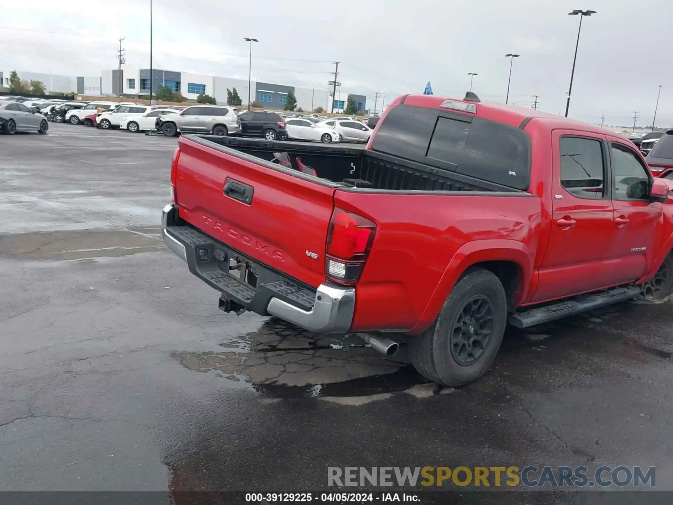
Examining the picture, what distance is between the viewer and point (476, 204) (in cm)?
403

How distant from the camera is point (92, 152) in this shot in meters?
20.8

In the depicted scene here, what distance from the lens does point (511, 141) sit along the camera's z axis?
492 centimetres

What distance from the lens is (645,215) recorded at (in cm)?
589

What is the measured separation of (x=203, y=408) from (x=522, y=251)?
254cm

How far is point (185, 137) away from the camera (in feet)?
15.7

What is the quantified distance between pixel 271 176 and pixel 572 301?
3.21 m

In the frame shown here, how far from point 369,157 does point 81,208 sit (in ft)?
21.5

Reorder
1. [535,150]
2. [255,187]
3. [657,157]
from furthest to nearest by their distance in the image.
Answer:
[657,157], [535,150], [255,187]

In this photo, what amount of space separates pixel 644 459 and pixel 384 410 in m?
1.64

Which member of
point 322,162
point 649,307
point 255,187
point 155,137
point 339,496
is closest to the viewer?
point 339,496

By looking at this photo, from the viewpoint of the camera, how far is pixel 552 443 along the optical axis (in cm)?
379

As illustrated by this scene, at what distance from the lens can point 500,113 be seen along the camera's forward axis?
5102mm

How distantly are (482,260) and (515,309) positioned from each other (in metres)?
1.03

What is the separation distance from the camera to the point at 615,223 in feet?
17.8

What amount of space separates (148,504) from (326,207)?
1.84m

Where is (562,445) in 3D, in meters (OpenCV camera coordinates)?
(1.44, 1.23, 3.78)

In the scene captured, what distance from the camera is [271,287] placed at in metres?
3.84

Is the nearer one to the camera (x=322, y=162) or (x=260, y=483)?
(x=260, y=483)

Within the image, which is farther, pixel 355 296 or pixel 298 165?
pixel 298 165

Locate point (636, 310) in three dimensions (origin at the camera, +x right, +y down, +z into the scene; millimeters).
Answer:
(3426, 667, 6777)

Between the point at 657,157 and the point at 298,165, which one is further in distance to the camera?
the point at 657,157

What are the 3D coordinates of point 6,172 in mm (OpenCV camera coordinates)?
(-8171, -1990, 14672)
